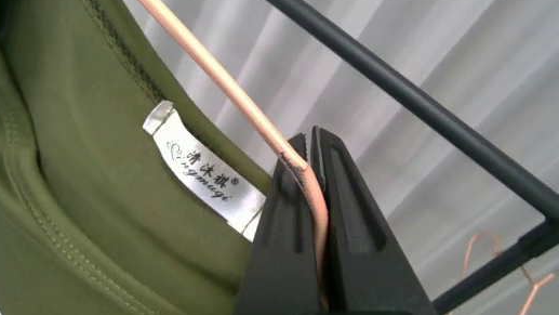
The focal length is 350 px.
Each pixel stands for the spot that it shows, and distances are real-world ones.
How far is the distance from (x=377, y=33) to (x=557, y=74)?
0.420m

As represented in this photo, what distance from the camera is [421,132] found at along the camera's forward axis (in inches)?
37.38

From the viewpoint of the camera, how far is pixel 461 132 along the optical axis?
0.317 metres

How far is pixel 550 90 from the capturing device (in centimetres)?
79.6

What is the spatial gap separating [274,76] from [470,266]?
32.59 inches

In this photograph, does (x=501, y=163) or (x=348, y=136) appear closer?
(x=501, y=163)

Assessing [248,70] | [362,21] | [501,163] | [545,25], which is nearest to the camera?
[501,163]

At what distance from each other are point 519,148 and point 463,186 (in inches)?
6.69

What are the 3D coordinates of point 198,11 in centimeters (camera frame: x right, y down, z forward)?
(-27.0, -48.6, 115.4)

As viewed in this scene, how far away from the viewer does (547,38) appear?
0.765 metres

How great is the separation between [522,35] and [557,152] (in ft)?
0.966

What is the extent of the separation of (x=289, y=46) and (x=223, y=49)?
0.788 ft

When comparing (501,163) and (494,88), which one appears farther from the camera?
(494,88)

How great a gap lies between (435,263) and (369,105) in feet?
1.754

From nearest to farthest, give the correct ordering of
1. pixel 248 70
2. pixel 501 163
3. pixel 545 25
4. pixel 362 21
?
pixel 501 163 < pixel 545 25 < pixel 362 21 < pixel 248 70

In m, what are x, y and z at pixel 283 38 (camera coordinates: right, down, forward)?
(0.013, -0.353, 1.034)

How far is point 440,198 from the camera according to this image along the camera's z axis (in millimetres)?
1010

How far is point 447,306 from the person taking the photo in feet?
1.456

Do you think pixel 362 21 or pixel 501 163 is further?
pixel 362 21

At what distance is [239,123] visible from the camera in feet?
3.847

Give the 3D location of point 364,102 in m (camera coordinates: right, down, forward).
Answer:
(0.245, -0.158, 1.003)

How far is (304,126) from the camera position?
1.089 metres

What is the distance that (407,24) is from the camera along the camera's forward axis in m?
0.887
